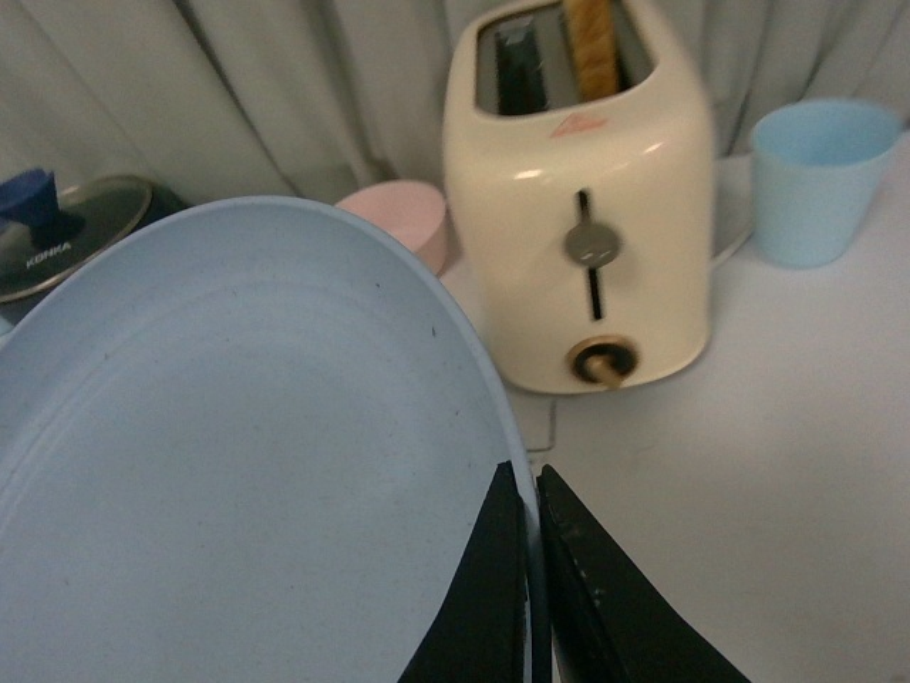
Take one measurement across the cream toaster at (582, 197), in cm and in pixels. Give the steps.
True size ≈ 12.3 cm
Opposite edges: (448, 197), (713, 197)
Size in the image = 713 - 448 = 265 px
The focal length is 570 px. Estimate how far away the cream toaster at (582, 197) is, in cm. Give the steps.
Distance from the camera = focal length · true size / size in the image = 570 · 12.3 / 265 = 26.5 cm
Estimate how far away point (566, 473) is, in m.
0.313
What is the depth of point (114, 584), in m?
0.149
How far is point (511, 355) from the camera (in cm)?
32.2
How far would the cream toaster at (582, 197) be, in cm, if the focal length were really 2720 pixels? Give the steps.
Distance from the camera = focal length · true size / size in the image = 2720 · 12.3 / 265 = 126.2 cm
